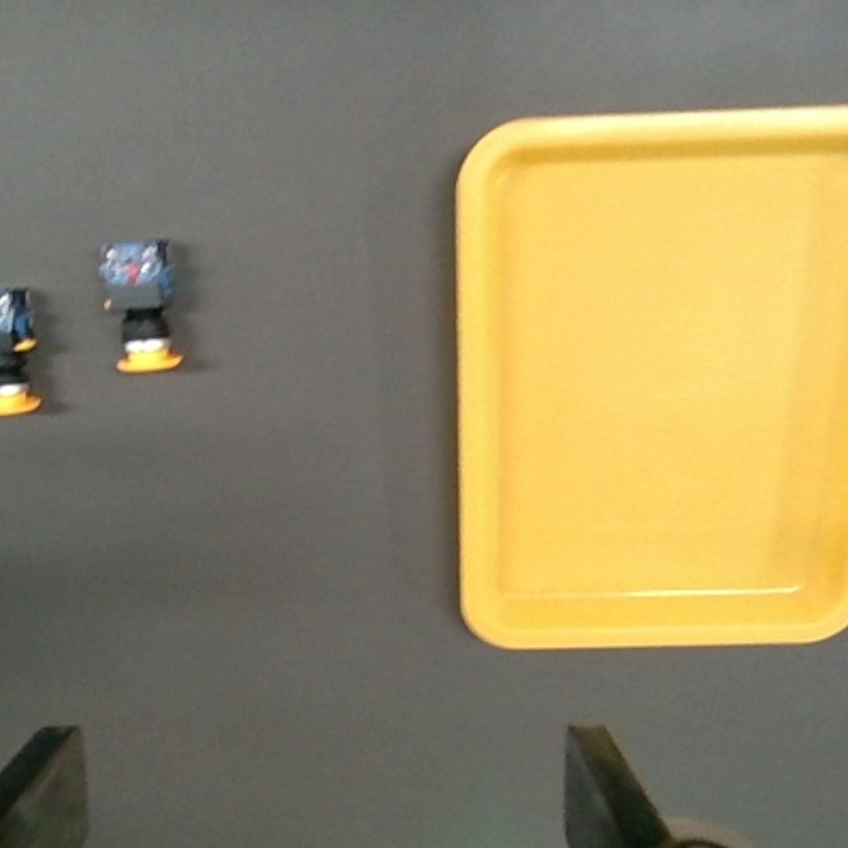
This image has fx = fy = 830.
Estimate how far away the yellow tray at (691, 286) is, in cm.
52.5
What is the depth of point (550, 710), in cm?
61.0
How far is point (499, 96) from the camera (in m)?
0.476
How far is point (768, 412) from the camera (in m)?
0.527
